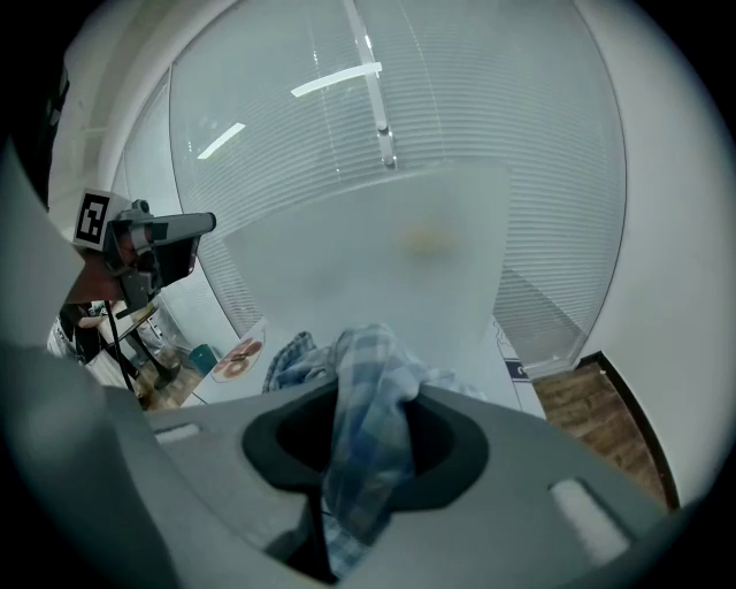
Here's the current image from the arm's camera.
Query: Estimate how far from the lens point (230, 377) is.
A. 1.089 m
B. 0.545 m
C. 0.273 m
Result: C. 0.273 m
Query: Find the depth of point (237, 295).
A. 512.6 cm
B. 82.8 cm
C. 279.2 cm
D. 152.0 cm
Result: B. 82.8 cm
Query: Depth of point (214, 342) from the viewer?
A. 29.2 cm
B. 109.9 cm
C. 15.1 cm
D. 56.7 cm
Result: B. 109.9 cm
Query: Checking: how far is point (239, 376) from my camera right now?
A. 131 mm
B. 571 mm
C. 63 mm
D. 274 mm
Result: D. 274 mm
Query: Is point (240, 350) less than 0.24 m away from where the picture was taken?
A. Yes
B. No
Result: B. No
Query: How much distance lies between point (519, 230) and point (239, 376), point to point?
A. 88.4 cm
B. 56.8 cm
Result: A. 88.4 cm
